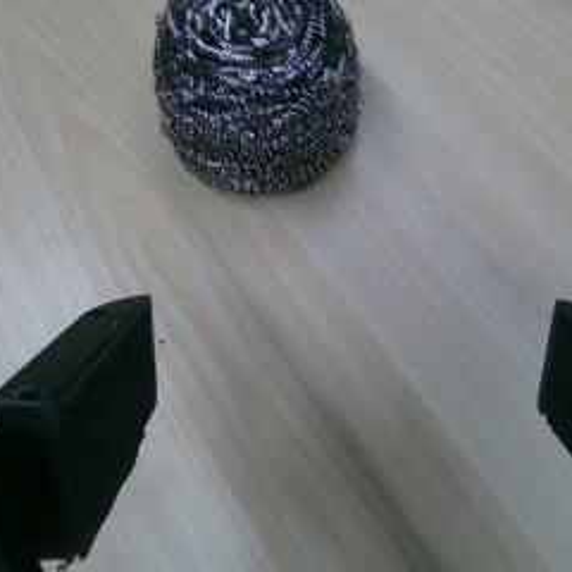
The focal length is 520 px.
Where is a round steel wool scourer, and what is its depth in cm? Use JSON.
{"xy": [258, 67], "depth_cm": 13.2}
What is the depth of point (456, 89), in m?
0.17
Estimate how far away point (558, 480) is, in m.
0.14
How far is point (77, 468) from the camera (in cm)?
6.8
